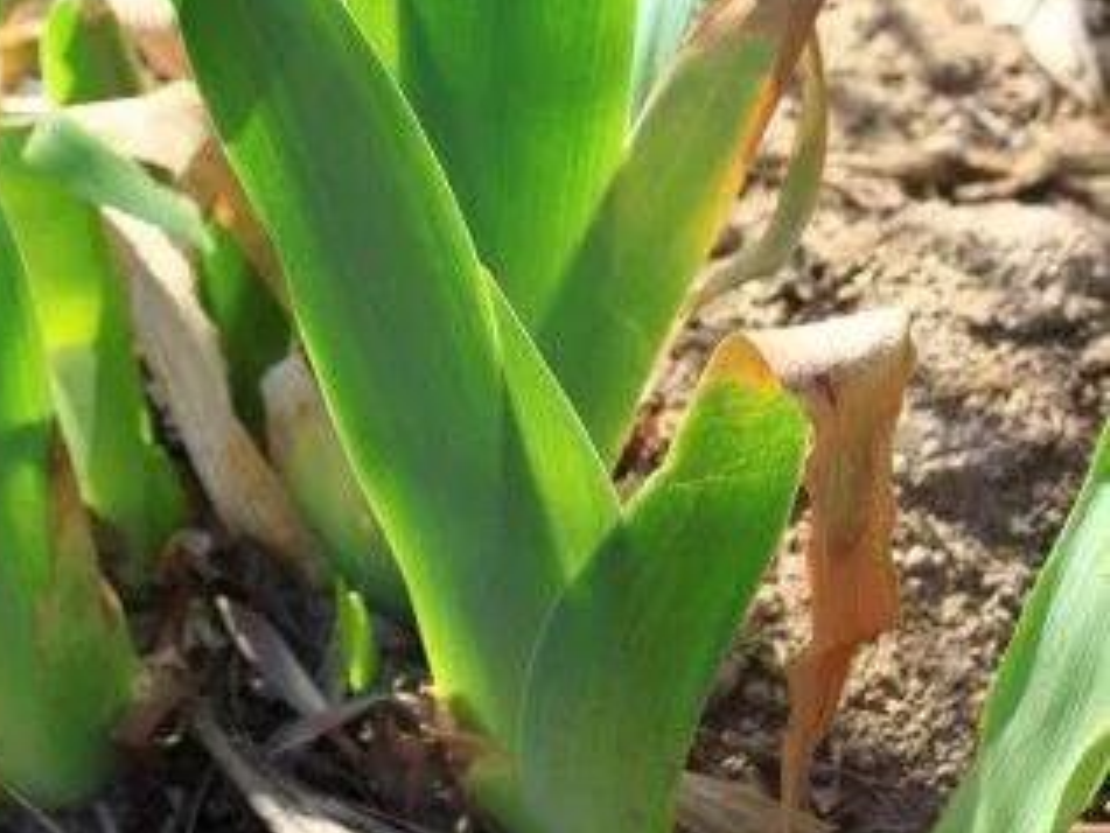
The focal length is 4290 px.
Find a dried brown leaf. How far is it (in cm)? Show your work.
Location: (838, 502)
Opposite edges: (796, 806), (849, 316)
Span in pixels = √((849 − 796)² + (806 − 316)²) = 493 px
Physical span ≈ 7.5 cm
Depth = focal length × physical span / span in pixels = 4290 × 7.5 / 493 = 65.3 cm
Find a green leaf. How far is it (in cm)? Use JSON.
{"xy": [334, 197], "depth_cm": 64.7}
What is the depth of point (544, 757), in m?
0.704
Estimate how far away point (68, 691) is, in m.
0.760
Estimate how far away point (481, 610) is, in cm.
69.2
